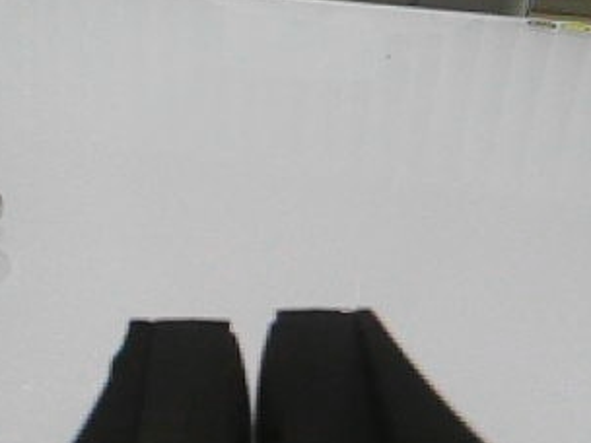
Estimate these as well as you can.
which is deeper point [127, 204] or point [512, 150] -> Point [512, 150].
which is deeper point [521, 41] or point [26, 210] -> Point [521, 41].
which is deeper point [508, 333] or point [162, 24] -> Point [162, 24].
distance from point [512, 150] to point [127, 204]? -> ~25.4 cm.
